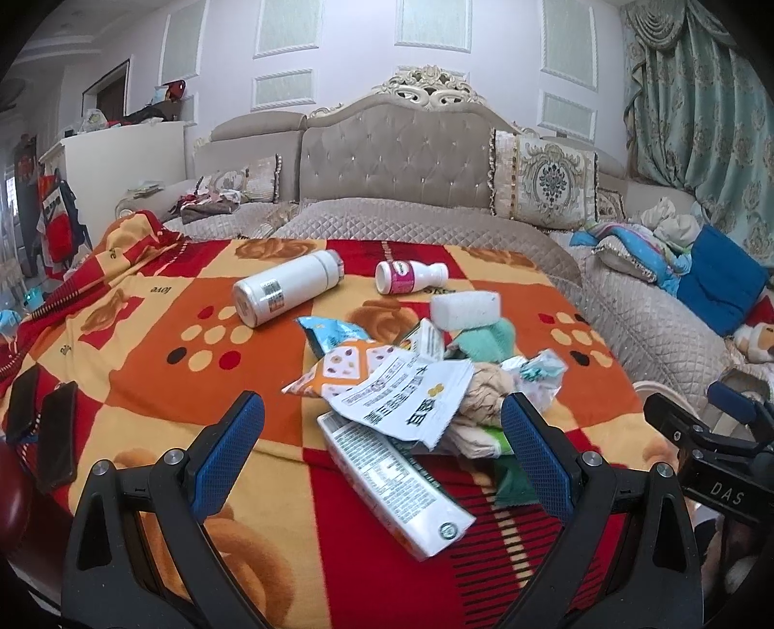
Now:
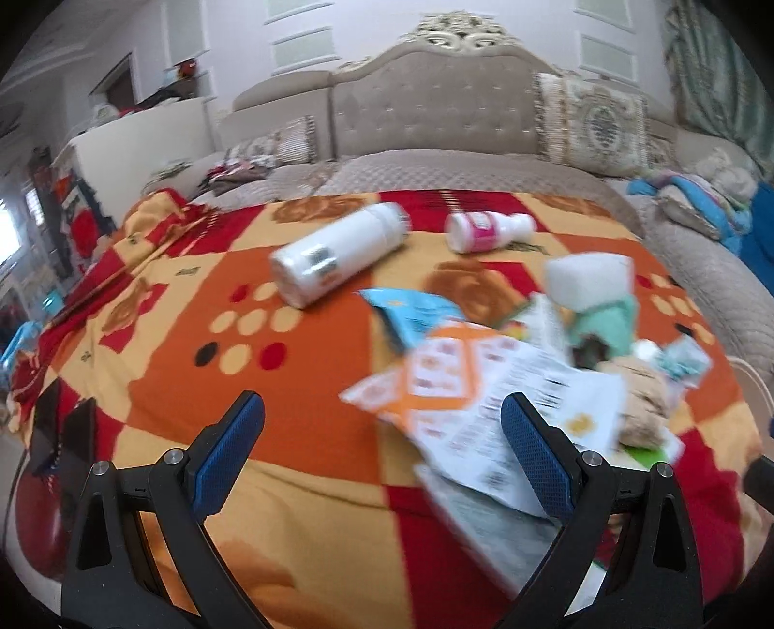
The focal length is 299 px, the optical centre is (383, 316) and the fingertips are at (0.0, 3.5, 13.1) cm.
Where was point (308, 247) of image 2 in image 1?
[263, 280]
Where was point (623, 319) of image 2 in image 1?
[494, 340]
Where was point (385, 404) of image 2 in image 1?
[306, 384]
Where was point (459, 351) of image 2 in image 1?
[356, 353]
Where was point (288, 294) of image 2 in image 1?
[244, 316]
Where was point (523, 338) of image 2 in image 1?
[407, 349]
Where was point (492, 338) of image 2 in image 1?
[381, 347]
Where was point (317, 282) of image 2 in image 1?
[267, 308]
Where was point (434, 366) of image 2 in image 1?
[338, 361]
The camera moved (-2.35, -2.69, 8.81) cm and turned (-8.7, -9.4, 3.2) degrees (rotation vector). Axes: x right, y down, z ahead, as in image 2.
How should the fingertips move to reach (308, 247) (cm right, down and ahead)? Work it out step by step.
Same point in image 1: (263, 280)
Lens distortion: small
Corrected for the turn = (263, 280) rotated by (8.7, 9.4, -3.2) degrees = (311, 241)
Disparity in y = 241 − 247 = -6 px, too small to triangulate
Estimated depth ≈ 28.3 cm
Right of the camera ≈ -7.4 cm
Down from the camera ≈ -6.9 cm
Offset = (right, down, depth) − fingertips = (-7.4, -6.9, 28.3) − (0.0, 3.5, 13.1) = (-7.4, -10.4, 15.2) cm
Between the fingers? no
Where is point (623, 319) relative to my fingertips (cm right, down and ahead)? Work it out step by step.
Same point in image 1: (494, 340)
Lens distortion: too large to triangulate
Estimated depth ≈ 15.8 cm
Right of the camera ≈ 16.7 cm
Down from the camera ≈ 0.2 cm
Offset = (right, down, depth) − fingertips = (16.7, 0.2, 15.8) − (0.0, 3.5, 13.1) = (16.7, -3.3, 2.7) cm
Between the fingers? no
